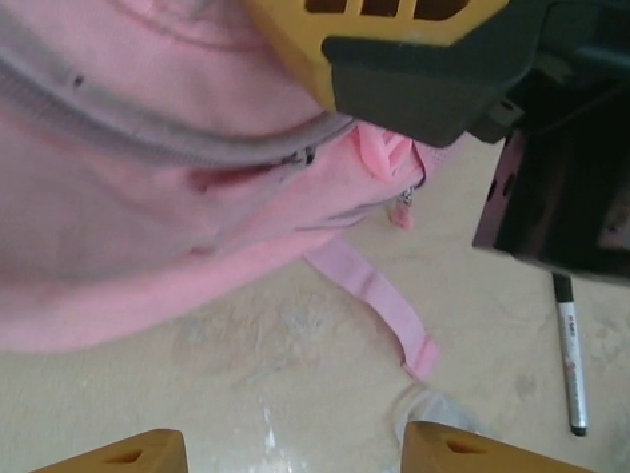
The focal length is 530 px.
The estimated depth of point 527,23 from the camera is 87 mm.
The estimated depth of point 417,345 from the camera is 316 mm.
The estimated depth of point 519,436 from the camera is 364 mm.
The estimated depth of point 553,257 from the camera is 101 mm.
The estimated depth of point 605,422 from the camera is 433 mm.
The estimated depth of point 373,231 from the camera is 308 mm.
